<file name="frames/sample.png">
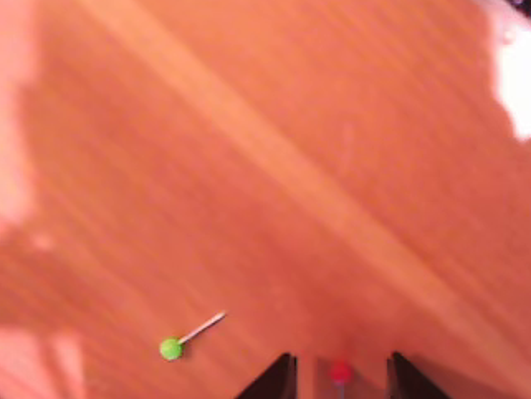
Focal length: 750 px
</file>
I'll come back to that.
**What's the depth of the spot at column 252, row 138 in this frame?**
It's about 5.1 inches away.

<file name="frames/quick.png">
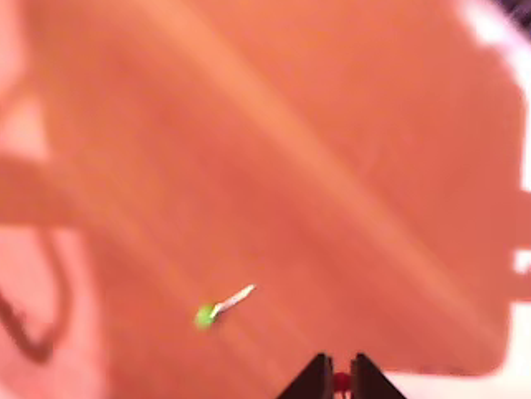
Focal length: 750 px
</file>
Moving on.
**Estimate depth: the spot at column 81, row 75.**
Maybe 6.0 inches.

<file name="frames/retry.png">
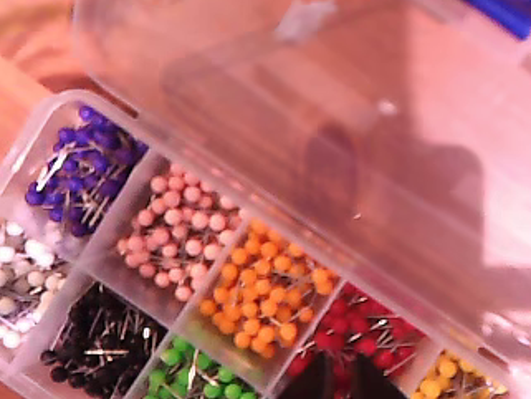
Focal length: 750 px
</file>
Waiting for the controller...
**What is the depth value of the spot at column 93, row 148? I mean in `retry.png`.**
About 6.8 inches from the camera.

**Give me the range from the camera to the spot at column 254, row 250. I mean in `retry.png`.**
Roughly 6.7 inches from the viewpoint.

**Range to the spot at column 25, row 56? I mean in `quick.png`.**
I'd say 6.0 inches.

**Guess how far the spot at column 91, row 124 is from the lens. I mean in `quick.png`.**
Roughly 6.1 inches from the viewpoint.

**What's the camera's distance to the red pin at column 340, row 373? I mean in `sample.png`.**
Roughly 5.3 inches.

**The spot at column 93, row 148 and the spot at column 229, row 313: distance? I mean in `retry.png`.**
Just about 1.9 inches.

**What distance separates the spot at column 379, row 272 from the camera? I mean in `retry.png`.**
That's 6.4 inches.

